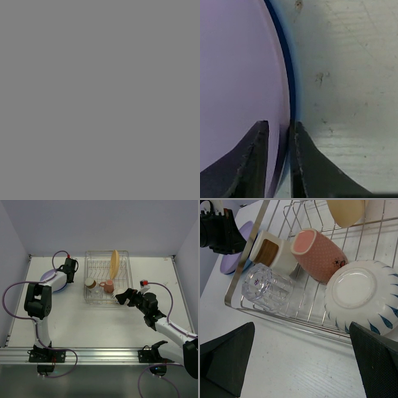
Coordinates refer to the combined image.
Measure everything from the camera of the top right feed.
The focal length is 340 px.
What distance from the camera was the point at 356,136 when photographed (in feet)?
0.62

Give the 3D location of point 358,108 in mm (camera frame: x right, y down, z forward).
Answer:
(33, 5, 184)

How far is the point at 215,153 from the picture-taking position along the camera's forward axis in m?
0.19

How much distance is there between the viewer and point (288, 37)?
0.19 meters

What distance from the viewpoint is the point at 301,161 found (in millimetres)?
102

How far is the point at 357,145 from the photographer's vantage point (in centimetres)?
18.9

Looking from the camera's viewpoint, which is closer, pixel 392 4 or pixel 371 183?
pixel 392 4

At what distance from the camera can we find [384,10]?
169mm

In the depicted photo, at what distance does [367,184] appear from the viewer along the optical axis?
0.19m

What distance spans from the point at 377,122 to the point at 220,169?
109mm

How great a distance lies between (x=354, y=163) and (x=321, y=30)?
0.251 feet

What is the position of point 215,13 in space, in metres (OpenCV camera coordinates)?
(-0.046, -0.047, 0.182)

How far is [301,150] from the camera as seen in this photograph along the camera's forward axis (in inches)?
4.47

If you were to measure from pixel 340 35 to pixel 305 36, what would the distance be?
0.77 inches

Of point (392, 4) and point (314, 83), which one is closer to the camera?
point (392, 4)

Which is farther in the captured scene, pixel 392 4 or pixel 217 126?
pixel 217 126

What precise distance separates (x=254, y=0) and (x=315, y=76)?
0.05m
